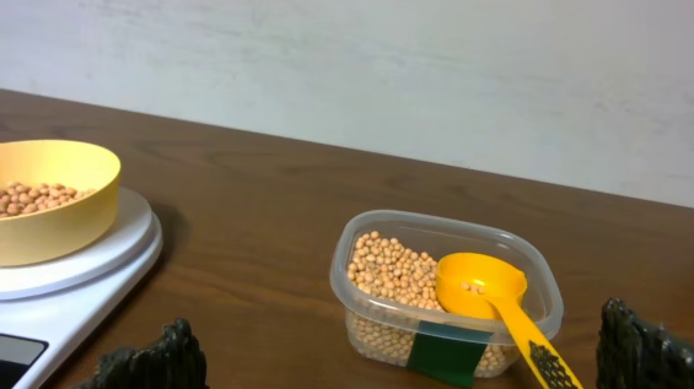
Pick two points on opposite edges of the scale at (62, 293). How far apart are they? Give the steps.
Actual size ≈ 6.1 cm
Edge pixels: (24, 266), (92, 329)
Apparent size = √((92 − 24)² + (329 − 266)²) = 93 px
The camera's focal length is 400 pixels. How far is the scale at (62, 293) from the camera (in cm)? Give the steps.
Distance = focal length × actual size / apparent size = 400 × 6.1 / 93 = 26.2 cm
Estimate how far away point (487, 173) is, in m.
0.62
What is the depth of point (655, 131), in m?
0.57
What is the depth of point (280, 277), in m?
0.35
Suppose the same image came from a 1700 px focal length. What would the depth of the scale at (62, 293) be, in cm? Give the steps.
Distance = focal length × actual size / apparent size = 1700 × 6.1 / 93 = 111.5 cm
